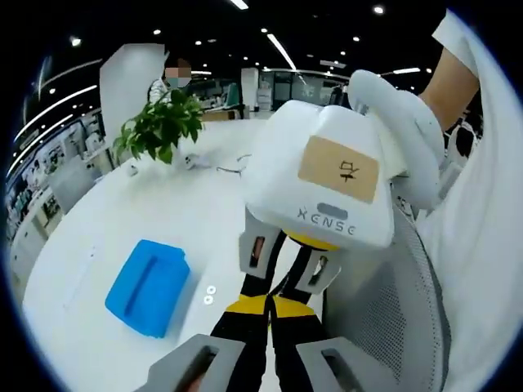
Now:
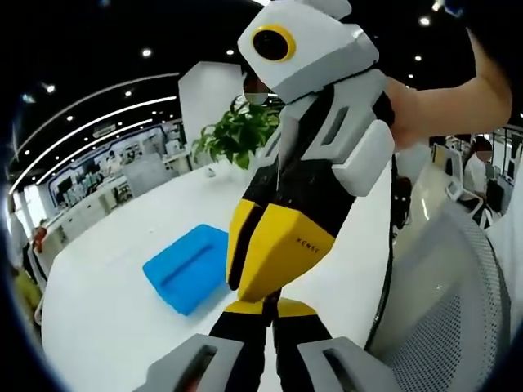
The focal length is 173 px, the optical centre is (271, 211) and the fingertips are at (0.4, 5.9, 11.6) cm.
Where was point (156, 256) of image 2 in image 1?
[112, 288]
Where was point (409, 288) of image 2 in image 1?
[350, 266]
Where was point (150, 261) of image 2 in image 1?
[109, 295]
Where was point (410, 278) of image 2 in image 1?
[349, 258]
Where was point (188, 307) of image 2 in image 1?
[160, 329]
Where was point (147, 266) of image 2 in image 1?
[108, 301]
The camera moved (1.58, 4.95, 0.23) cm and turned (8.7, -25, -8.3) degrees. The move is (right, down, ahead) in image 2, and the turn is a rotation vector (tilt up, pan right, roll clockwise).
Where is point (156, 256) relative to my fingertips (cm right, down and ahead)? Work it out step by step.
In image 1: (112, 288)
Lens distortion: too large to triangulate
Depth by eye ≈ 26.5 cm
Right of the camera ≈ -21.7 cm
Down from the camera ≈ 8.5 cm
From the fingertips = (right, down, depth) − fingertips = (-21.7, 8.5, 26.5) − (0.4, 5.9, 11.6) = (-22.1, 2.6, 14.9) cm
Would closing now pinch that exact spot? no
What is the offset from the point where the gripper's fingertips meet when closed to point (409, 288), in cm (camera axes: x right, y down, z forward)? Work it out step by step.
In image 1: (350, 266)
Lens distortion: too large to triangulate
Depth by eye ≈ 17.9 cm
Right of the camera ≈ 20.9 cm
Down from the camera ≈ 11.6 cm
From the fingertips = (right, down, depth) − fingertips = (20.9, 11.6, 17.9) − (0.4, 5.9, 11.6) = (20.5, 5.7, 6.3) cm
Would closing now pinch that exact spot? no
